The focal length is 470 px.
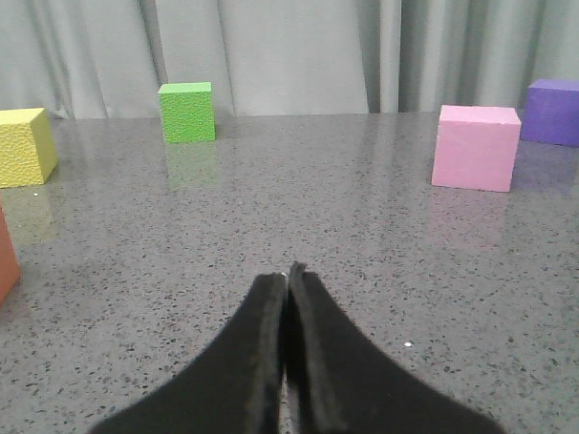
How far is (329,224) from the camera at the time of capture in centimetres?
35.3

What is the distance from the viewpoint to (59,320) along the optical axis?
0.257 metres

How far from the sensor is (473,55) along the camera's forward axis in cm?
67.6

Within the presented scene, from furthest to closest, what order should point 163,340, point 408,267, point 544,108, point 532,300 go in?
1. point 544,108
2. point 408,267
3. point 532,300
4. point 163,340

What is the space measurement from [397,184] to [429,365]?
22.6 centimetres

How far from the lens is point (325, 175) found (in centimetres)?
44.9

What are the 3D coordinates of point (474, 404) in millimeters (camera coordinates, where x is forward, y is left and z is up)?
(200, -77, -78)

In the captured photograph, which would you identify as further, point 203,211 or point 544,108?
point 544,108

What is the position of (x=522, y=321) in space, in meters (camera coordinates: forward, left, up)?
(0.248, -0.120, -0.054)

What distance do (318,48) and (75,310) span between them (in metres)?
0.499

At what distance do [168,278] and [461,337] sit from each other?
6.72 inches

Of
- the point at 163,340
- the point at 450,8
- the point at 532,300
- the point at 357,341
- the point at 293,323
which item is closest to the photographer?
the point at 357,341

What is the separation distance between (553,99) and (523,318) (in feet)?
1.144

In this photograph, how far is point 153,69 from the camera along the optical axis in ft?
2.163

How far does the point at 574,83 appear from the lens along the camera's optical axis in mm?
518

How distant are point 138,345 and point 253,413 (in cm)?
19.1

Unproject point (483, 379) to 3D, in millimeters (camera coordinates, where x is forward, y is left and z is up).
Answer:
(213, -86, -71)

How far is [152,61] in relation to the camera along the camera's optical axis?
656mm

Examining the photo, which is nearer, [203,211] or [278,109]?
[203,211]

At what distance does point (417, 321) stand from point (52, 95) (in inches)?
24.90

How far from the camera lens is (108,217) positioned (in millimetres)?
376

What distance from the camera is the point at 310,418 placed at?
0.075 metres

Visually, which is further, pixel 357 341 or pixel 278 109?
pixel 278 109
